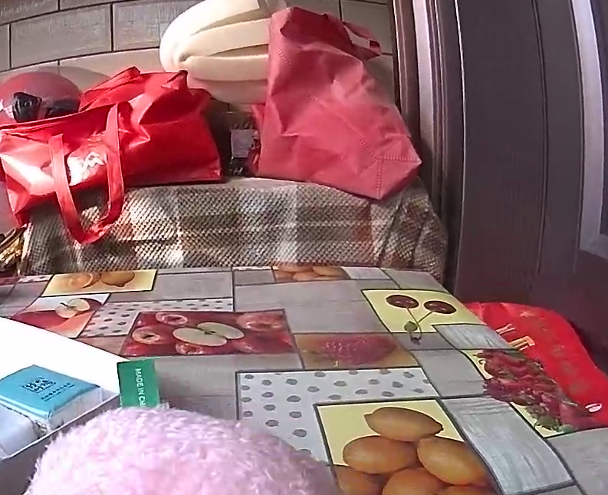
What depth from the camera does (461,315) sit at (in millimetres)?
527

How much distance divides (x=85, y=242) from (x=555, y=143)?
2.772 feet

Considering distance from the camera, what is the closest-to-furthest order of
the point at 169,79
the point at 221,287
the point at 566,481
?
the point at 566,481 < the point at 221,287 < the point at 169,79

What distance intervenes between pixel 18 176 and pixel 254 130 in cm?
45.6

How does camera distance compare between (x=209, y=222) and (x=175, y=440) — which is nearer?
(x=175, y=440)

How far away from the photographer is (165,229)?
765mm

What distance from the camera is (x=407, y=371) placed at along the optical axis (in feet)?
1.258

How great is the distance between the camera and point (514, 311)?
75.5 centimetres

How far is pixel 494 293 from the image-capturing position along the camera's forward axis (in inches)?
31.98

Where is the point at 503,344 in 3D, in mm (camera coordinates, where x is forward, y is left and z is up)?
(455, -211, -86)

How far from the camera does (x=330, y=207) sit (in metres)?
0.754

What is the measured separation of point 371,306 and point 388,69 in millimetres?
708

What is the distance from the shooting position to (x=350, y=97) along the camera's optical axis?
0.756 meters

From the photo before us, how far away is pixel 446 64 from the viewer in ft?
2.631

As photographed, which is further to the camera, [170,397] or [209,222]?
[209,222]

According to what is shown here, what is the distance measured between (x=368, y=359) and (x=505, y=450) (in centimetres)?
15.8

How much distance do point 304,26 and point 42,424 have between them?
0.739 metres

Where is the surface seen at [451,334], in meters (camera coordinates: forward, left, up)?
(0.475, -0.158, -0.082)

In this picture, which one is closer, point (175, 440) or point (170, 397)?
point (175, 440)

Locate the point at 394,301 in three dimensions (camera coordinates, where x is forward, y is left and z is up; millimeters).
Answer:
(555, -108, -60)

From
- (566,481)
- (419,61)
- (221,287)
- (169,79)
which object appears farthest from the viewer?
(419,61)

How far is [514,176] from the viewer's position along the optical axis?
2.563 feet
